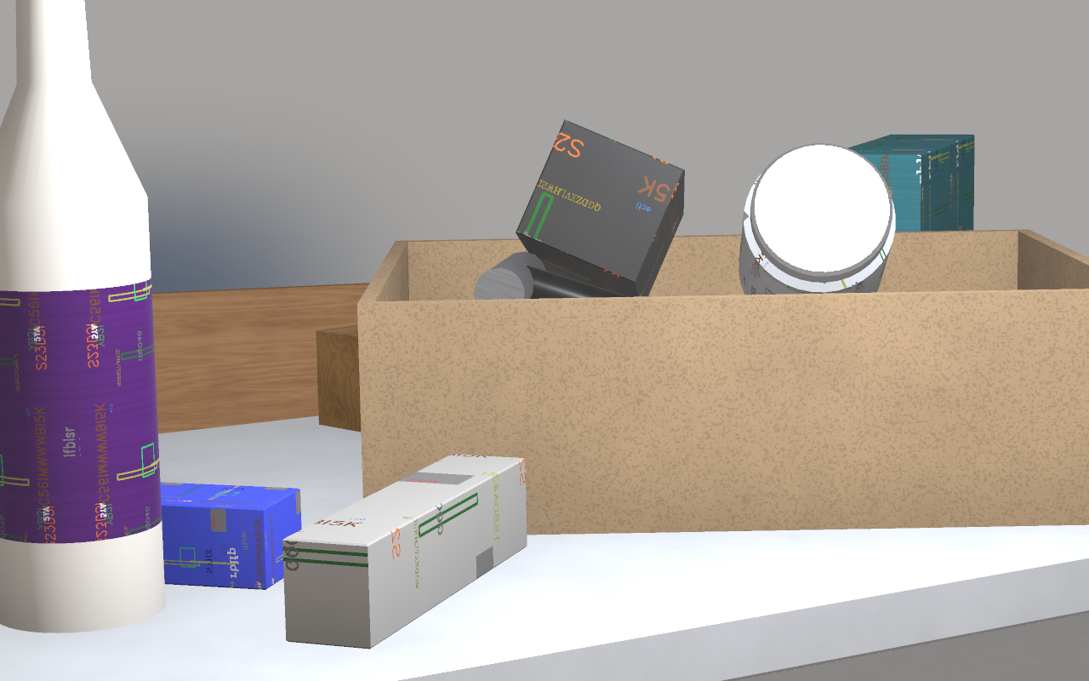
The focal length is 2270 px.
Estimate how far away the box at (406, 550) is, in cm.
107.2
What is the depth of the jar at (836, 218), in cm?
124.8
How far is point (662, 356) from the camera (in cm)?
113.9
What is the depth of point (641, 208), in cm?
118.7
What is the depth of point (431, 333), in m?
1.14
